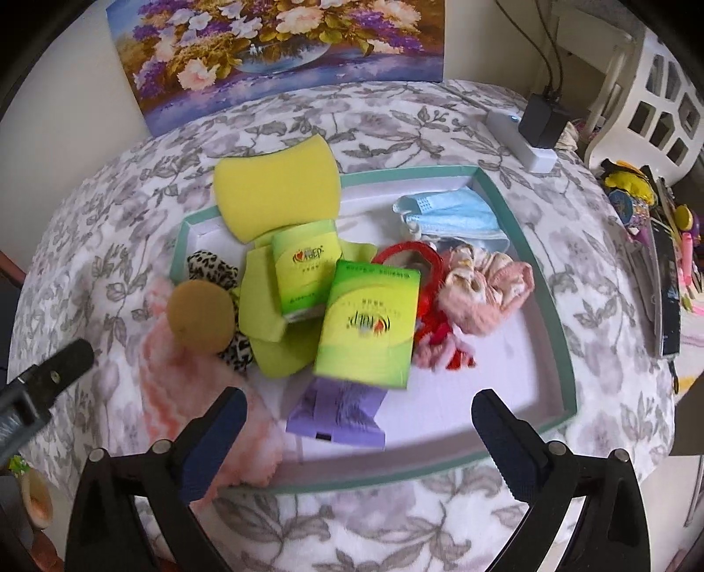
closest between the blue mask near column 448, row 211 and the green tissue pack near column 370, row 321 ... green tissue pack
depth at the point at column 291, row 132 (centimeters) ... 29.6
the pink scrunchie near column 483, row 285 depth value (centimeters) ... 15.5
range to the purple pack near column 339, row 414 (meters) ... 0.145
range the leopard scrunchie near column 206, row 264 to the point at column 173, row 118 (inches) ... 18.4
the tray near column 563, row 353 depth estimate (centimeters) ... 15.4
